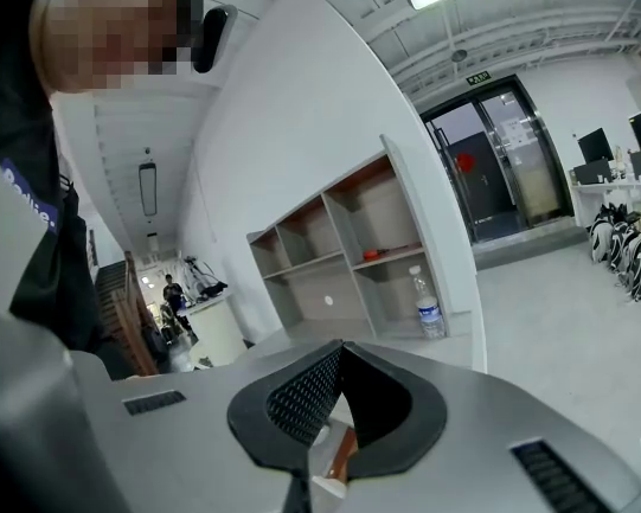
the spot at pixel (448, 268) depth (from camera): 0.478 m
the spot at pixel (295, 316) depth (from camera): 1.056 m
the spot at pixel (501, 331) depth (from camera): 0.988 m
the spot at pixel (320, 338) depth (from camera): 0.761 m
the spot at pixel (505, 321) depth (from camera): 1.040 m
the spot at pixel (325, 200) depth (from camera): 0.566 m
